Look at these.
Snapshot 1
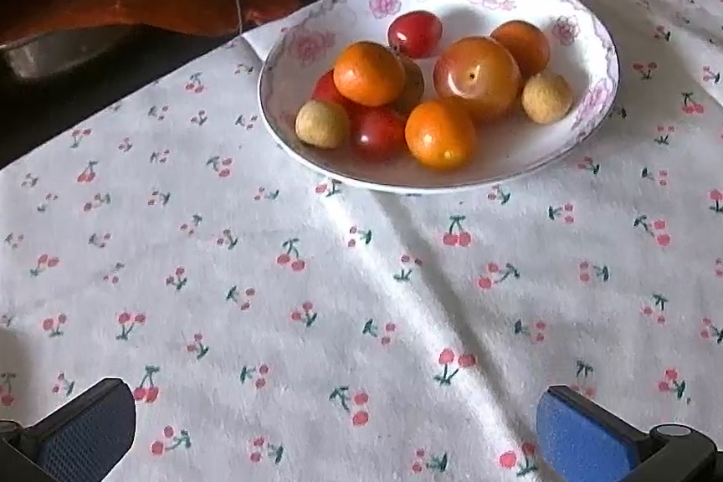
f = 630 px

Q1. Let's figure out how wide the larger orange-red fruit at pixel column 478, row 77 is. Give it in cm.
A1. 4.0

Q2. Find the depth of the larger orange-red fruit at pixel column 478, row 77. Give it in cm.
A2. 27.0

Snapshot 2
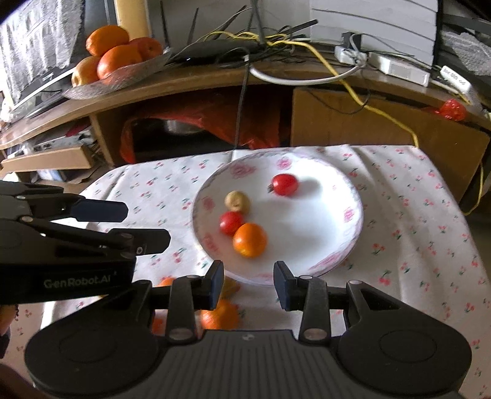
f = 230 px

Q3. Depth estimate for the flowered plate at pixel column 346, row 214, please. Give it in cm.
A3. 22.4

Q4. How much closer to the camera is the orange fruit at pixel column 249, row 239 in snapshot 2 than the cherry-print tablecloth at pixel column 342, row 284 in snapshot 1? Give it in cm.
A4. 6.0

